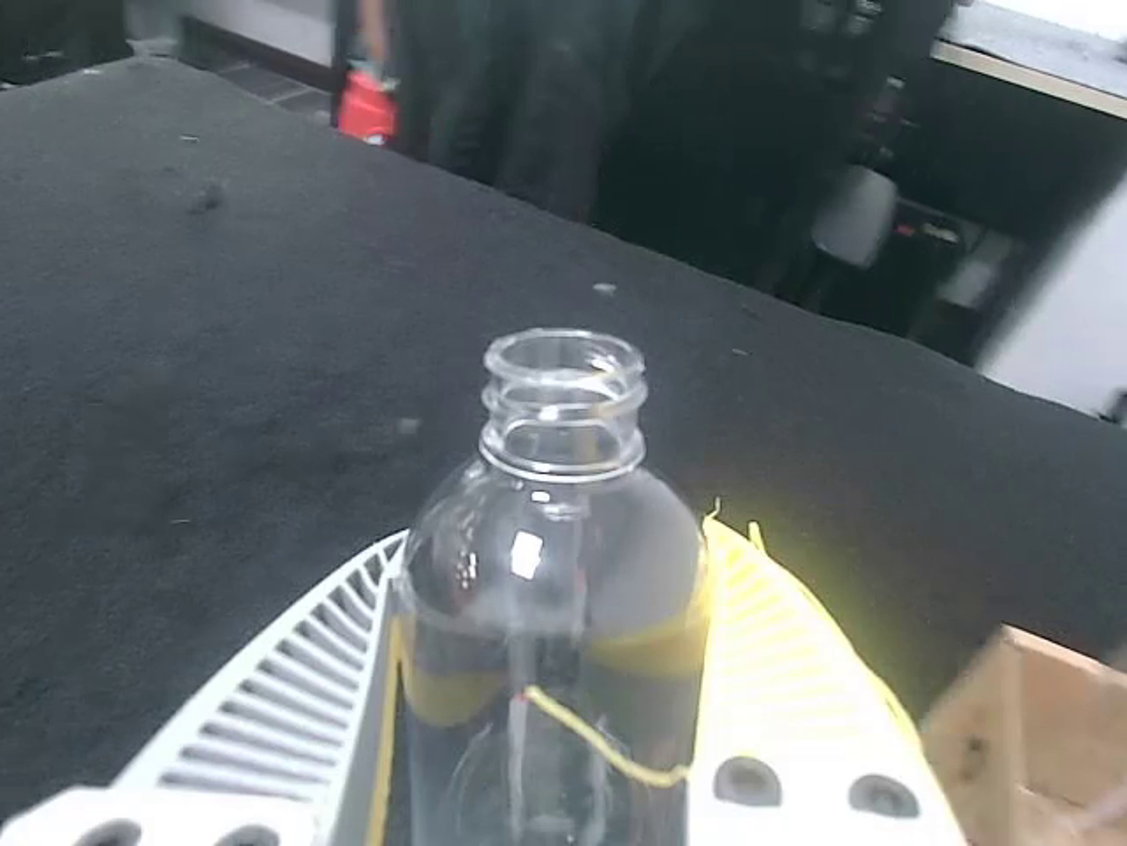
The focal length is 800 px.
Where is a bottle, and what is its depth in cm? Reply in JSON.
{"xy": [553, 586], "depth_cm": 9.8}
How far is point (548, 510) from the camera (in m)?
0.101
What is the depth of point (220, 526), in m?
0.250
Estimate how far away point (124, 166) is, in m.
0.398
